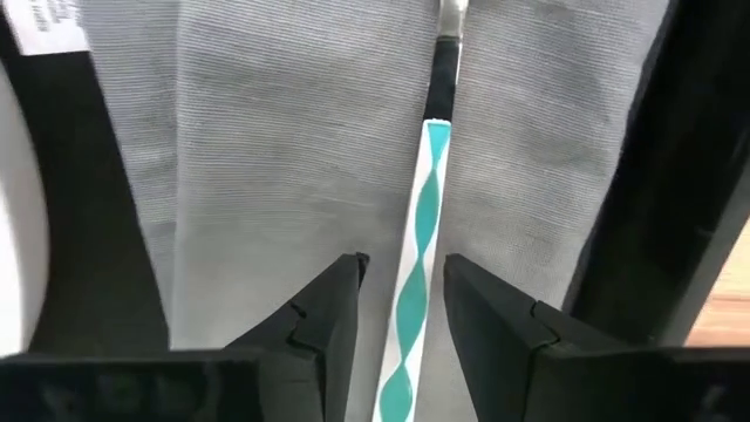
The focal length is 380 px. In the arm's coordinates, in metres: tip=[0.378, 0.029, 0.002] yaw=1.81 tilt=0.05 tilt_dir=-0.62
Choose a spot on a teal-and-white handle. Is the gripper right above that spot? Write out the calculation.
Teal-and-white handle: at (424, 235)
Spot straight below the gripper: (410, 276)
Offset right in the picture ≈ 0.003 m
Offset up in the picture ≈ 0.013 m
Picture right, in the arm's axes = (cos(yaw), sin(yaw)) = (cos(1.81), sin(1.81)) = (-0.237, 0.972)
Picture up, in the arm's axes = (-sin(yaw), cos(yaw)) = (-0.972, -0.237)
Move = offset right × picture right + offset up × picture up = 0.003 × (-0.237, 0.972) + 0.013 × (-0.972, -0.237) = (-0.013, 0.000) m
Target = tip + move = (0.378, 0.029) + (-0.013, 0.000) = (0.365, 0.029) m
Length of the move = √((-0.013)² + 0.000²) = 0.013 m
Lined up (within 0.02 m)? 0.013 < 0.02, so yes
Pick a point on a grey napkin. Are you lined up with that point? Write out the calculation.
Grey napkin: at (281, 176)
Spot straight below the gripper: (410, 276)
Offset right in the picture ≈ -0.035 m
Offset up in the picture ≈ 0.028 m
Picture right, in the arm's axes = (cos(yaw), sin(yaw)) = (cos(1.81), sin(1.81)) = (-0.237, 0.972)
Picture up, in the arm's axes = (-sin(yaw), cos(yaw)) = (-0.972, -0.237)
Move = offset right × picture right + offset up × picture up = -0.035 × (-0.237, 0.972) + 0.028 × (-0.972, -0.237) = (-0.019, -0.041) m
Target = tip + move = (0.378, 0.029) + (-0.019, -0.041) = (0.359, -0.012) m
Length of the move = √((-0.019)² + (-0.041)²) = 0.045 m
Lined up (within 0.02 m)? 0.045 ≥ 0.02, so no
